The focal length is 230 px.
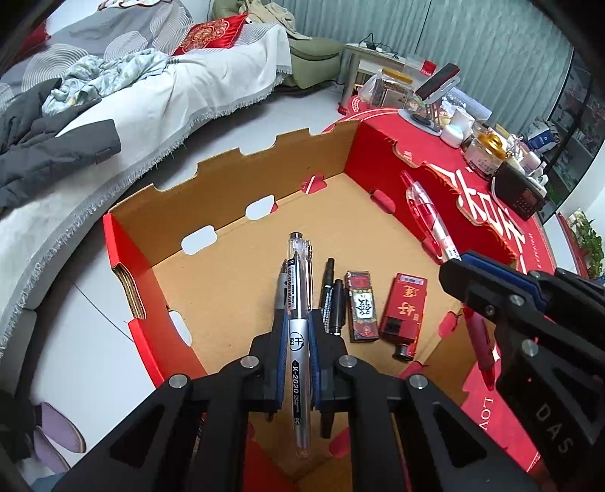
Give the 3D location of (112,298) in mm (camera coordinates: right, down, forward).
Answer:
(-618, 132, 590)

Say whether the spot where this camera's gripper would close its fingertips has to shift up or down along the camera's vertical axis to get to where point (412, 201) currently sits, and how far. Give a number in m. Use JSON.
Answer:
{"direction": "up", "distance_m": 0.067}

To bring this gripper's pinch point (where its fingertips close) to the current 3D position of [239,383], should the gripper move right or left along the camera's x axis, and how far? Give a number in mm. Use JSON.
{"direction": "left", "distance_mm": 18}

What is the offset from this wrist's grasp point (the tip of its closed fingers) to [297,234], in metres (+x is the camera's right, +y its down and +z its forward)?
(0.001, -0.049, 0.012)

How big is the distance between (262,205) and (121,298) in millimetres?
676

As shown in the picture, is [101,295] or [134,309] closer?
[134,309]

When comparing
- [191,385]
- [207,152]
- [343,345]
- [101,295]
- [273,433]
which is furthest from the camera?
[207,152]

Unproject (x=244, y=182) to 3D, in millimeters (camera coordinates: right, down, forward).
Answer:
(-50, -73, 211)

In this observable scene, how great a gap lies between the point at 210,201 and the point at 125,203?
0.262ft

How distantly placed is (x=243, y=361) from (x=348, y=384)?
3.8cm

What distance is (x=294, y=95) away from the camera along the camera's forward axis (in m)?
1.507

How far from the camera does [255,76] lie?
0.929 meters

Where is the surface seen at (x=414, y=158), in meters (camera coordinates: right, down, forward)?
(0.231, -0.196, 0.381)

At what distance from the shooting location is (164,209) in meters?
0.169

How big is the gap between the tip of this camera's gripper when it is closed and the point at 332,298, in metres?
0.076

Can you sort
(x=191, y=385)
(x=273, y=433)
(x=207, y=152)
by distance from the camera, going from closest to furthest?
1. (x=191, y=385)
2. (x=273, y=433)
3. (x=207, y=152)

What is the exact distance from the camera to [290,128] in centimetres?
119.9

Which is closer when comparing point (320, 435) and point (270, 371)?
point (270, 371)

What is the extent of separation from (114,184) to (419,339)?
818mm

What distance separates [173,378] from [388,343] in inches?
7.14

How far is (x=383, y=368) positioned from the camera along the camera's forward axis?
0.178m

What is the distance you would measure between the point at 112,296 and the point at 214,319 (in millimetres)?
688

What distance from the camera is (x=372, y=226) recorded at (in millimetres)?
263

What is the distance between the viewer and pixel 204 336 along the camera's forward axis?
7.04 inches

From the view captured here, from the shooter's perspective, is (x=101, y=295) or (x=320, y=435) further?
(x=101, y=295)

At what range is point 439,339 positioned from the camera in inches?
7.75

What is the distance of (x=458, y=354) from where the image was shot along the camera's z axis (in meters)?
0.143
